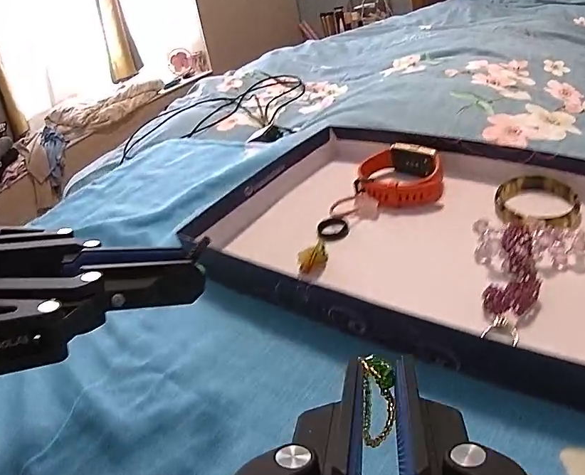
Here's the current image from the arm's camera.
I'd like the distance from the camera to the tray at (515, 367).
159 millimeters

I'd like the distance from the camera to the point at (218, 295).
283 millimeters

I'd like the distance from the camera to the point at (161, 350).
252 millimeters

I'd like the distance from the camera to the point at (433, 367).
192 millimeters

I'd like the distance from the camera to the point at (492, 442).
152 millimeters

I'd like the distance from the camera to the point at (283, 95).
1033 millimeters

From this vantage point, how far off is the point at (16, 340)?
121 millimeters

